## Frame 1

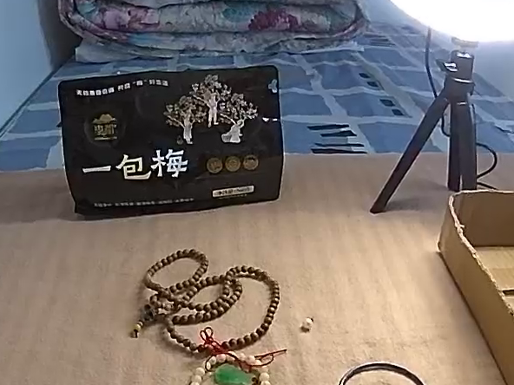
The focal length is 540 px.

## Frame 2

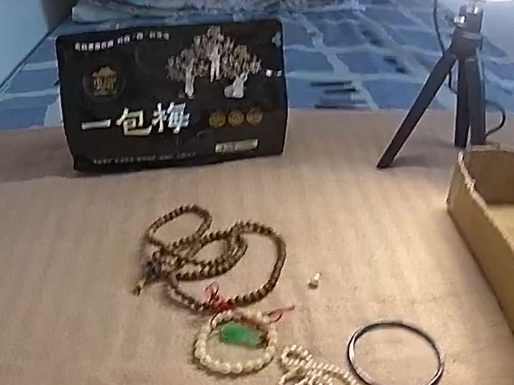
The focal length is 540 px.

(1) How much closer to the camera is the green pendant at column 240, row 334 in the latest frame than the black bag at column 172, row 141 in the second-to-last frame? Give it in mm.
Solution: 172 millimeters
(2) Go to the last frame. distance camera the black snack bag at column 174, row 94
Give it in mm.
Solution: 532 millimeters
